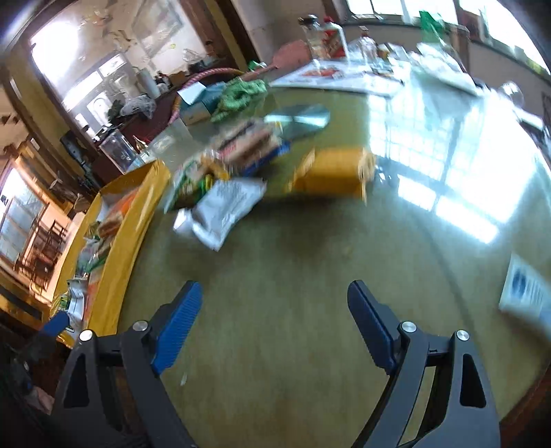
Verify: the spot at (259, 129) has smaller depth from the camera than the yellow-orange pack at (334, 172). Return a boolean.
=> false
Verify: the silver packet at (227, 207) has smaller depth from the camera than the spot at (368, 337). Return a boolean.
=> false
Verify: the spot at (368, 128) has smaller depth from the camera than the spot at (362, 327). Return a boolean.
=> false
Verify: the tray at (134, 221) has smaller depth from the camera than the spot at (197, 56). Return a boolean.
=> true
